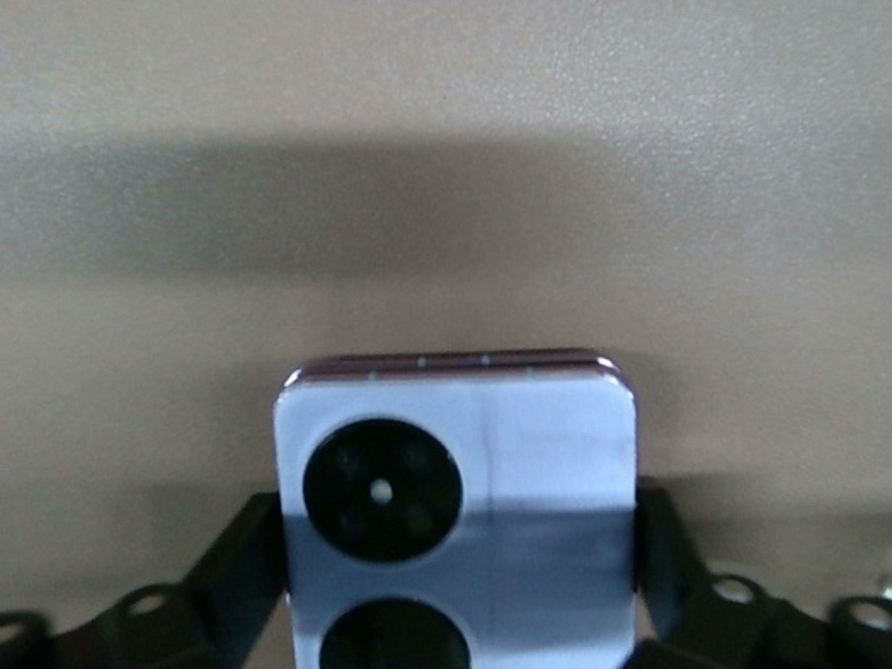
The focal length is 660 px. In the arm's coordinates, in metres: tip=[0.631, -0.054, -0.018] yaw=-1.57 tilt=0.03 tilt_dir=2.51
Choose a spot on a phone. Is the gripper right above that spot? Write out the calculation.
Phone: pixel (458, 453)
Going straight down, the gripper lands at: (461, 508)
Offset right in the image ≈ 0.002 m
Offset up in the image ≈ 0.028 m
Image right, in the arm's axes = (cos(yaw), sin(yaw)) = (cos(-1.57), sin(-1.57)) = (0.001, -1.000)
Image up, in the arm's axes = (-sin(yaw), cos(yaw)) = (1.000, 0.001)
Move = offset right · image right + offset up · image up = 0.002 · (0.001, -1.000) + 0.028 · (1.000, 0.001) = (0.028, -0.002) m
Target = tip + move = (0.631, -0.054) + (0.028, -0.002) = (0.659, -0.056) m
Distance to move = √(0.028² + (-0.002)²) = 0.028 m
Lined up (within 0.02 m)? 0.028 ≥ 0.02, so no
